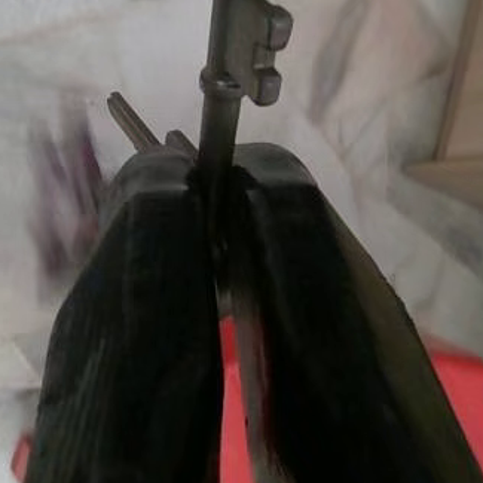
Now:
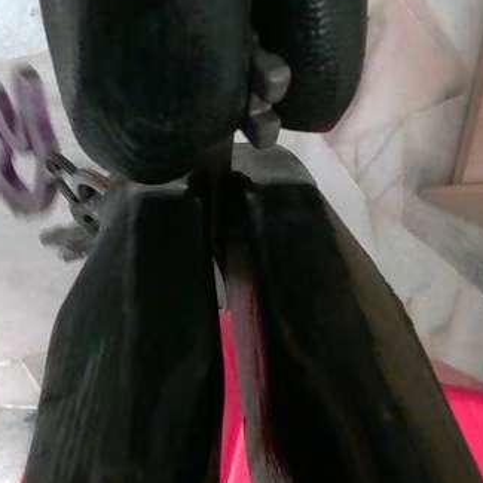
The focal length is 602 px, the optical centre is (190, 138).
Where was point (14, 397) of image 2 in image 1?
[3, 375]
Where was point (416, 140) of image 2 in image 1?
[400, 118]
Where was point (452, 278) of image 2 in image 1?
[436, 253]
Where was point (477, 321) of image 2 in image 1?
[461, 295]
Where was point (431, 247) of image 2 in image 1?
[415, 223]
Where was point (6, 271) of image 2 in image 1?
out of view
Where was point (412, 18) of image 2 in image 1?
out of view
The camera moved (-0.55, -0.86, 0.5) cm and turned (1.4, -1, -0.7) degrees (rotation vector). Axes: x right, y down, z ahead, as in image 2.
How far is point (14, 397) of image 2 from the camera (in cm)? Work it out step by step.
In image 1: (3, 375)
Lens distortion: small
Corrected for the turn = (3, 375) rotated by (-1.4, 1, 0.7) degrees = (10, 389)
Parallax in y = 389 - 397 = -8 px, too small to triangulate
Depth by eye ≈ 70.0 cm
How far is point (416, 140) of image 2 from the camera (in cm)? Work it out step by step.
In image 1: (400, 118)
Lens distortion: small
Corrected for the turn = (400, 118) rotated by (-1.4, 1, 0.7) degrees = (412, 135)
Parallax in y = 135 - 140 = -5 px, too small to triangulate
Depth by eye ≈ 94.7 cm
